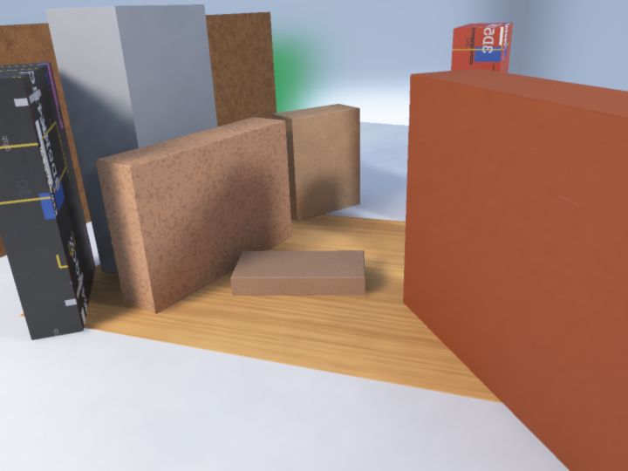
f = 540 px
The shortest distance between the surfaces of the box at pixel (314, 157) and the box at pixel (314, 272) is 12.1 centimeters.
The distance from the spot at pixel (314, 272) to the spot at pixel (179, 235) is 12.1 centimeters.
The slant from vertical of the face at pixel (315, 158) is 0 deg.
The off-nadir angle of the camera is 67 deg.
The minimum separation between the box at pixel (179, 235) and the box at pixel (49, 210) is 3.0 centimeters.
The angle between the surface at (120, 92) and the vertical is 0 deg.
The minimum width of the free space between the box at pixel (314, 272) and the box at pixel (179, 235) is 0.4 centimeters.
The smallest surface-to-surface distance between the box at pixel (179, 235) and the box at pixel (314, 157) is 4.0 centimeters.
